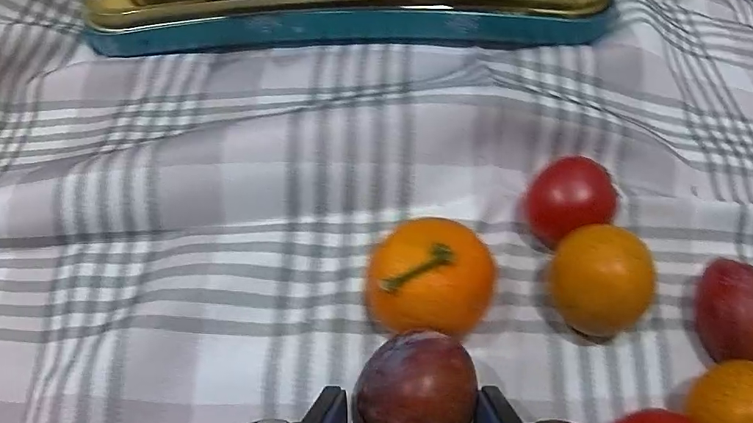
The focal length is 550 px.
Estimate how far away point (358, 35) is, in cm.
26.4
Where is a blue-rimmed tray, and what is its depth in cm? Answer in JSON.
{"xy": [344, 20], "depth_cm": 25.5}
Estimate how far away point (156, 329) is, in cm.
17.8
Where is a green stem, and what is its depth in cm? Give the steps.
Position in the image: (442, 255)
Edges: (379, 285), (452, 249)
Apparent span = sqrt((452 - 379)^2 + (285 - 249)^2) = 81 px
Physical span ≈ 2.6 cm
Distance from the camera = focal length * physical span / apparent span = 550 * 2.6 / 81 = 17.7 cm
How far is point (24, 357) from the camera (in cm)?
17.5
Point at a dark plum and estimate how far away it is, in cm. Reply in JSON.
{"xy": [416, 396], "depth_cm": 13.3}
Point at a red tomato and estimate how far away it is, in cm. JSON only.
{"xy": [568, 200], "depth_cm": 19.6}
